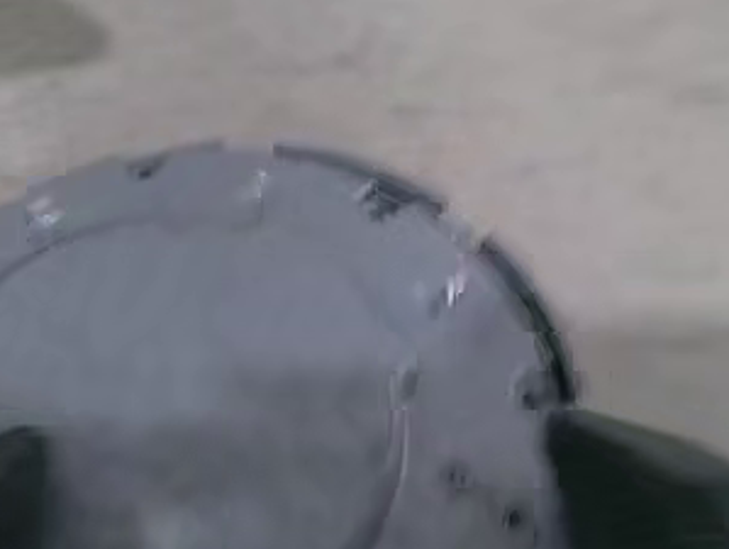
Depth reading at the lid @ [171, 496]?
99 mm
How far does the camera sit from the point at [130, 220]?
123 mm
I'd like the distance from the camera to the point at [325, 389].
108 mm
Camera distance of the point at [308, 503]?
99 mm
